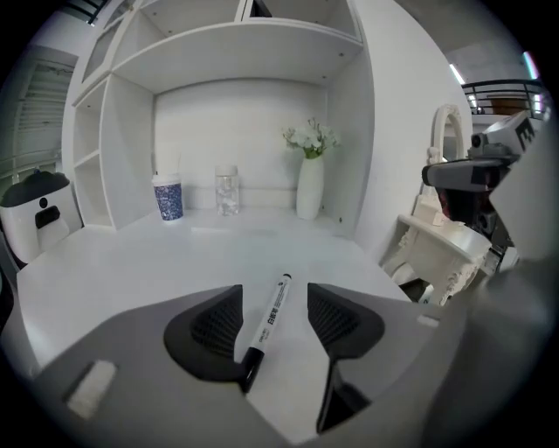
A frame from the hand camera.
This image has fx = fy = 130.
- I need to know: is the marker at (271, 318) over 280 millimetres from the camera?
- nope
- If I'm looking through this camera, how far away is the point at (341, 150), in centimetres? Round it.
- 34 centimetres
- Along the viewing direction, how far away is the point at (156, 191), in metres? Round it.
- 0.29 metres
